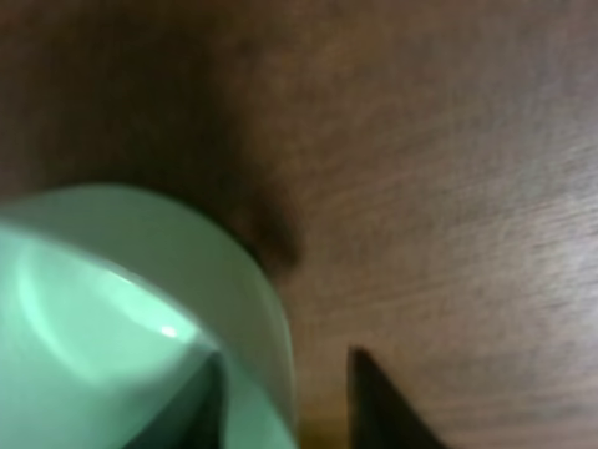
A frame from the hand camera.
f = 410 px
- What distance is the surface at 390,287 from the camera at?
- 11.5 cm
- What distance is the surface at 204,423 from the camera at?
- 7.1 cm
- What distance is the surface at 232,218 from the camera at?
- 11.3 cm
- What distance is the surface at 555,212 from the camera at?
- 9.8 cm
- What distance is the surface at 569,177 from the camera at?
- 9.4 cm
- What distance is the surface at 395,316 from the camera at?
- 11.9 cm
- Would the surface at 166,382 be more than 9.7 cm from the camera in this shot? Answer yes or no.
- yes
